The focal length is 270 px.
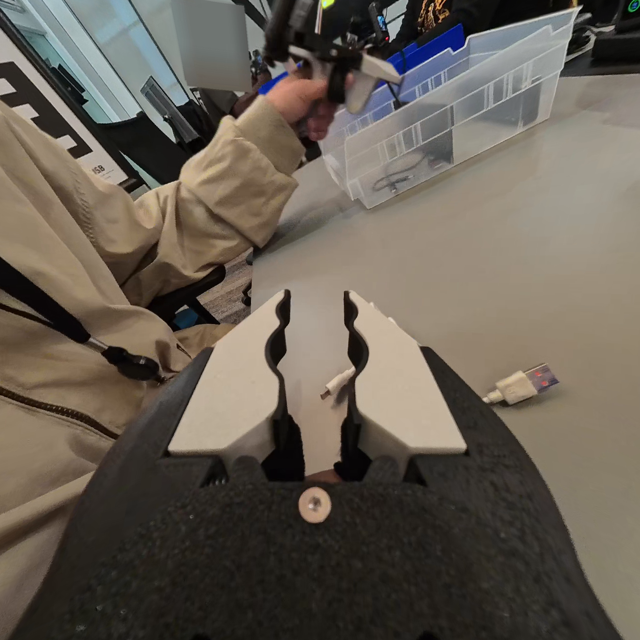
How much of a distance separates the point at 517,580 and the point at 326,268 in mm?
327

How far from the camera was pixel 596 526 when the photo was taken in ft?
0.384

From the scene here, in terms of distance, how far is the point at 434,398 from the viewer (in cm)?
7.5

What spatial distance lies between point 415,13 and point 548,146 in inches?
48.69

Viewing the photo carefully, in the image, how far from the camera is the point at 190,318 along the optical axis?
125.8 cm

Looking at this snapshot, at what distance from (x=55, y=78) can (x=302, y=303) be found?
0.694 m

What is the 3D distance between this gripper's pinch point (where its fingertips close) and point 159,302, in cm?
38.9

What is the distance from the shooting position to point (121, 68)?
12.227ft

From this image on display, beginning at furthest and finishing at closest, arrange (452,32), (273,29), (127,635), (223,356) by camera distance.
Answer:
(452,32) → (273,29) → (223,356) → (127,635)

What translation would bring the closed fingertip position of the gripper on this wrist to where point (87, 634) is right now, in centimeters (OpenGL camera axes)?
(-3.1, -5.8, 11.6)

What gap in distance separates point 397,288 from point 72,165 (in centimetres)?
41.8

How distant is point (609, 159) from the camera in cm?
26.5

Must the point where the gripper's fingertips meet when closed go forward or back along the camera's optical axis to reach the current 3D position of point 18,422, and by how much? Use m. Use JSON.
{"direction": "forward", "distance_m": 0.046}

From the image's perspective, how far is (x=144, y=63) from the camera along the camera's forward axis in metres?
3.748

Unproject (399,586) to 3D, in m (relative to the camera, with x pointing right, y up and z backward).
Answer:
(0.012, -0.040, -0.040)

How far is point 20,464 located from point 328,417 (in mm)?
214

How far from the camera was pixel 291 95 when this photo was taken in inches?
13.74

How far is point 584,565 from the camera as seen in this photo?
0.365ft

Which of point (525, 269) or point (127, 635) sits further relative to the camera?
point (525, 269)

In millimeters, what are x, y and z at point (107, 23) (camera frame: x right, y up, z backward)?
(-2725, 3801, -3438)

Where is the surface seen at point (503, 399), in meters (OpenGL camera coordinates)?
(0.109, -0.047, -0.159)

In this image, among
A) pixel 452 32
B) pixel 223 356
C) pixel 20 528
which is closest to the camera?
pixel 223 356

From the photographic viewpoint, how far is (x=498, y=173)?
329 millimetres

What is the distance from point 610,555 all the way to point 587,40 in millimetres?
774

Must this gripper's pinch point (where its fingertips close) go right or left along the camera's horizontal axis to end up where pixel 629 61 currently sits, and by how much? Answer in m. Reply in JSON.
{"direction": "right", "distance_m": 0.439}

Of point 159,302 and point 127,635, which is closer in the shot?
point 127,635
